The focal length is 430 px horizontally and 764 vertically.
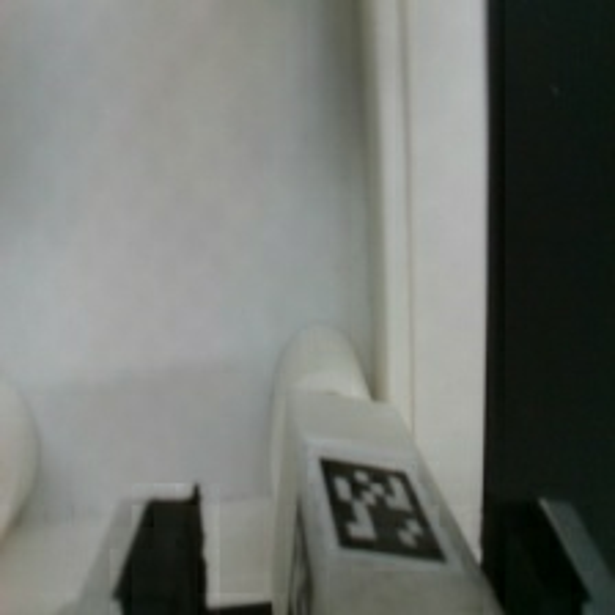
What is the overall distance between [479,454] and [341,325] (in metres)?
0.049

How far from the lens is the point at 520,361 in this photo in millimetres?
157

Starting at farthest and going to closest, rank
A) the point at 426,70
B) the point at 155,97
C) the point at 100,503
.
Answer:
the point at 100,503 → the point at 155,97 → the point at 426,70

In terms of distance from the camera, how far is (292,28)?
13.5 centimetres

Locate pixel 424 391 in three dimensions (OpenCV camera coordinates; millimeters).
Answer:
(33, 15, 127)

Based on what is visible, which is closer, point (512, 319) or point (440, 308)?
point (440, 308)

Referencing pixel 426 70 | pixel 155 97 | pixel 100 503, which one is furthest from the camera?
pixel 100 503

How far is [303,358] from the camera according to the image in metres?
0.139

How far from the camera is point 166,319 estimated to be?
0.148 meters

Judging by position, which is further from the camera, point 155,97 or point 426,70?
point 155,97

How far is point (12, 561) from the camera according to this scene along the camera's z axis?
147mm

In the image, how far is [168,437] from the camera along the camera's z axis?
0.155 m

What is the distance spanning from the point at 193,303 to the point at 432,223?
0.080 m

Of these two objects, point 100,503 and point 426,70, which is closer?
point 426,70

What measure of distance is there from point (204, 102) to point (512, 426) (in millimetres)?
126

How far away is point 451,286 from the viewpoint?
0.402 ft

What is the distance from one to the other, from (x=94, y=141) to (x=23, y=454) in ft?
0.211

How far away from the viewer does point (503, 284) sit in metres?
0.152

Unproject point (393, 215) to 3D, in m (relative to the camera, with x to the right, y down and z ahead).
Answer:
(0.023, -0.014, 0.119)

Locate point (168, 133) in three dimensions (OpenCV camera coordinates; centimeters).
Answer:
(-4.6, -3.0, 13.9)

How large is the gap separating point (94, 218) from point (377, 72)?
0.094 metres

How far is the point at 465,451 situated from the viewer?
0.131 meters
